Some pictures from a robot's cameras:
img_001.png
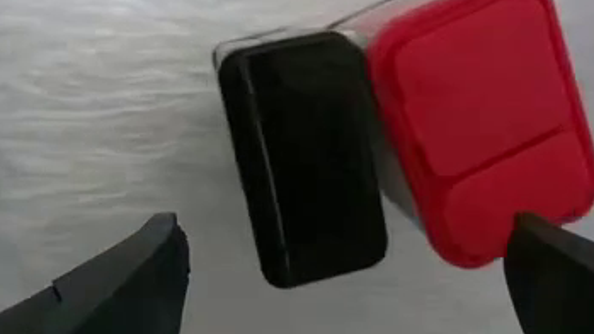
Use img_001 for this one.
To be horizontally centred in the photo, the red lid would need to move left.
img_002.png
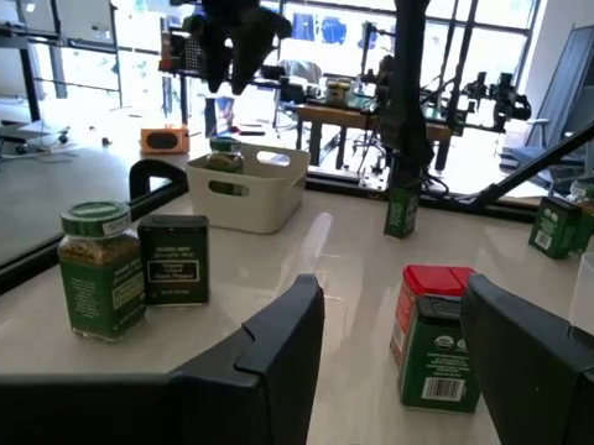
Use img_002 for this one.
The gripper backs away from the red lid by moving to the left.
